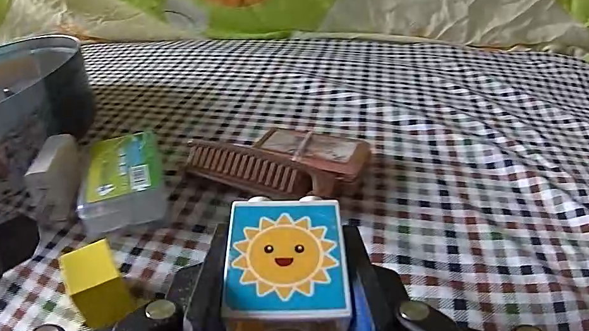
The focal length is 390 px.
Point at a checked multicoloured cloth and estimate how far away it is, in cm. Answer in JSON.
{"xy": [526, 186], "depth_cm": 22.2}
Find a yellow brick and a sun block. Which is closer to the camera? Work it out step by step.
Yellow brick: pixel (91, 278), depth: about 13.9 cm
Sun block: pixel (287, 306), depth: about 8.4 cm
Depths: 8.4 < 13.9
Closer to the camera: sun block
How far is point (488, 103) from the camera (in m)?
0.336
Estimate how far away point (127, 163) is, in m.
0.220
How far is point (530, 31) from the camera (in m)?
0.444
